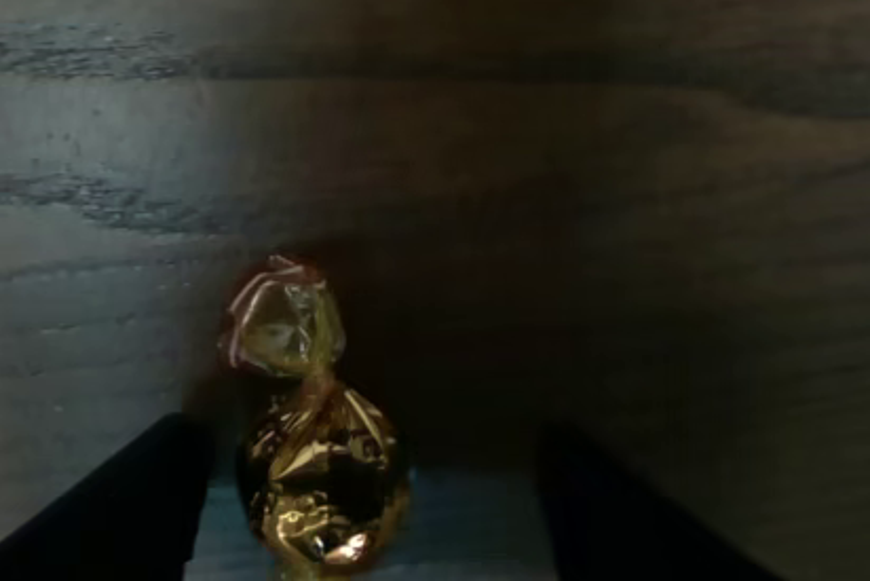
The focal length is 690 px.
lateral correction for the gold-wrapped candy = left by 7 mm
